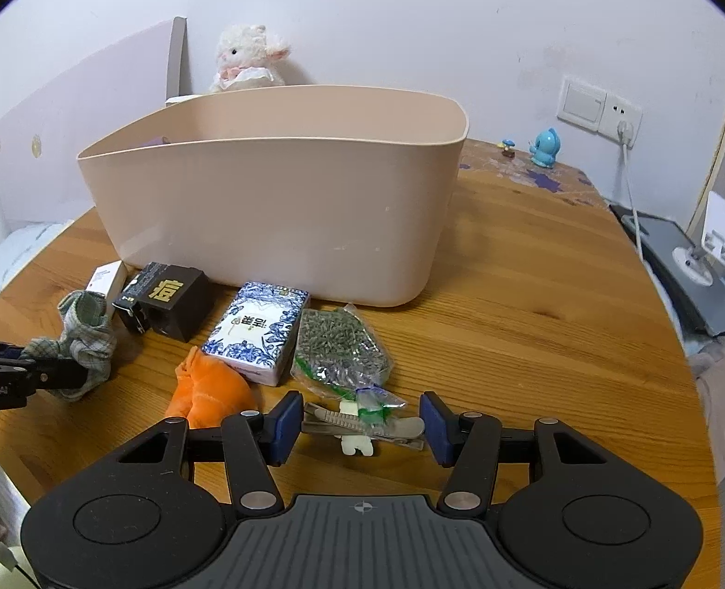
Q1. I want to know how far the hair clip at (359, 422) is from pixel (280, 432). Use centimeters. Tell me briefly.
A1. From the hair clip at (359, 422) to pixel (280, 432) it is 4.2 cm.

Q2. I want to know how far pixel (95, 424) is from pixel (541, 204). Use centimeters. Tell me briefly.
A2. From pixel (95, 424) to pixel (541, 204) it is 50.0 cm.

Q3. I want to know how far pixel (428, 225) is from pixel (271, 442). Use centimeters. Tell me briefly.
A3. From pixel (428, 225) to pixel (271, 442) it is 14.2 cm.

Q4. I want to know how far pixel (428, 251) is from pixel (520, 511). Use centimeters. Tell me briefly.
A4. From pixel (428, 251) to pixel (520, 511) it is 17.1 cm.

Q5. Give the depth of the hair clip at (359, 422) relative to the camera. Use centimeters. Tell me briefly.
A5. The hair clip at (359, 422) appears at a camera distance of 13.1 cm.

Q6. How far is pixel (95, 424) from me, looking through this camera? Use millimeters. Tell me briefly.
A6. The depth of pixel (95, 424) is 156 mm.

